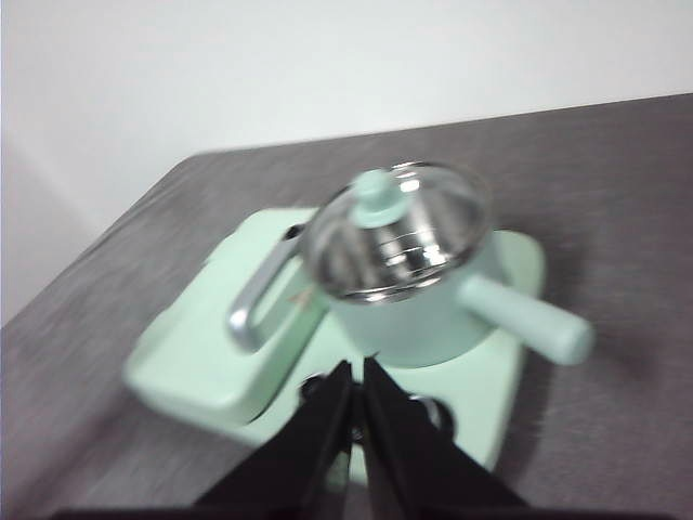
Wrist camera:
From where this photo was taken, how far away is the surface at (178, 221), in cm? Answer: about 88.4 cm
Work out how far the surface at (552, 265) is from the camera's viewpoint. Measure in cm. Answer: about 48.7 cm
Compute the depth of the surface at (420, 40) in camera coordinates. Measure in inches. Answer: about 27.9 in
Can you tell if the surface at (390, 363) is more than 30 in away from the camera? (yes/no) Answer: no
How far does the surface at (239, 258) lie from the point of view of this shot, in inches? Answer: about 21.5 in
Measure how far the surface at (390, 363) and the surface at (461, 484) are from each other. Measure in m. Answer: about 0.330 m
